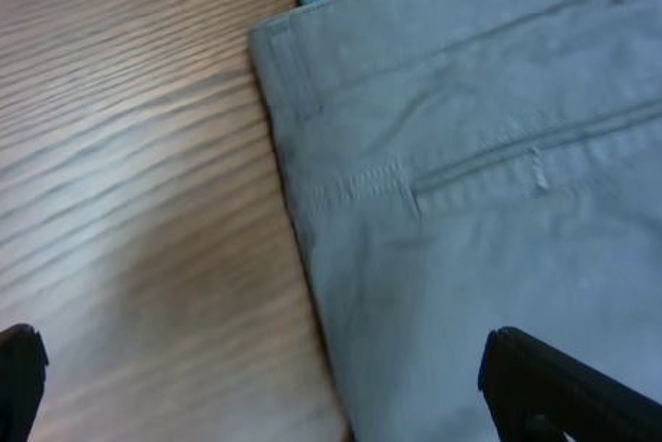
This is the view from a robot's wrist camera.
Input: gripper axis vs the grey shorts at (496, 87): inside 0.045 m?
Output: no
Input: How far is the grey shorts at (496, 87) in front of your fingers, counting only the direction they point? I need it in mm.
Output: 150 mm
